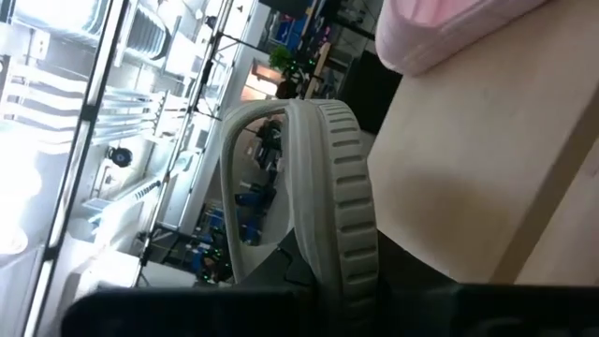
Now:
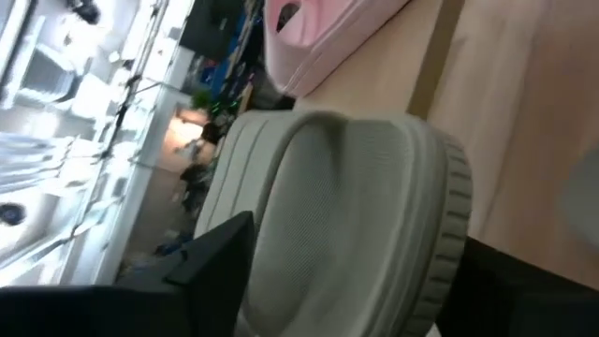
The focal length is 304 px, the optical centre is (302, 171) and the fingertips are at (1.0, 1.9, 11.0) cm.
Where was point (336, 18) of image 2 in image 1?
[476, 0]
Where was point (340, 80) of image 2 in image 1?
[465, 65]
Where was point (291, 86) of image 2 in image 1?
[403, 65]
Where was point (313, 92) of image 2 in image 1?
[427, 72]
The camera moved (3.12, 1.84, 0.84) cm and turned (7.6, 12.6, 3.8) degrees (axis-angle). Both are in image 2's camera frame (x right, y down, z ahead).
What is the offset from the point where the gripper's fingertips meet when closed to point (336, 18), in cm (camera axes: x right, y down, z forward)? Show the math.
Same point in image 1: (476, 0)
Lens distortion: small
With the camera's turn undone = (476, 0) rotated by (-7.6, -12.6, -3.8) degrees = (380, 54)
Disparity in x = 380 - 336 = 44 px
Pixels from centre = 380 - 302 = 78 px
Depth = (focal length × move right - pixels from centre × move ahead) / disparity = (304 × 3.12 - 78 × 0.84) / 44 = (948.48 - 65.52) / 44 = 882.96 / 44 = 20.1 cm
Right of the camera = (x - centre x) × depth / focal length = (336 - 302) × 20.1 / 304 = 2.2 cm
Down from the camera = (y - centre y) × depth / focal length = (18 - 171) × 20.1 / 304 = -10.1 cm
Offset = (right, down, depth) - fingertips = (2.2, -10.1, 20.1) - (1.0, 1.9, 11.0) = (1.2, -12.0, 9.1) cm
Between the fingers? no
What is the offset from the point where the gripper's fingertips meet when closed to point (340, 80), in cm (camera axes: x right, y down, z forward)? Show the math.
Same point in image 1: (465, 65)
Lens distortion: small
With the camera's turn undone = (465, 65) rotated by (-7.6, -12.6, -3.8) degrees = (378, 108)
Disparity in x = 378 - 340 = 38 px
Pixels from centre = 378 - 302 = 76 px
Depth = (focal length × move right - pixels from centre × move ahead) / disparity = (304 × 3.12 - 76 × 0.84) / 38 = (948.48 - 63.84) / 38 = 884.64 / 38 = 23.3 cm
Right of the camera = (x - centre x) × depth / focal length = (340 - 302) × 23.3 / 304 = 2.9 cm
Down from the camera = (y - centre y) × depth / focal length = (80 - 171) × 23.3 / 304 = -7.0 cm
Offset = (right, down, depth) - fingertips = (2.9, -7.0, 23.3) - (1.0, 1.9, 11.0) = (1.9, -8.9, 12.3) cm
Between the fingers? no
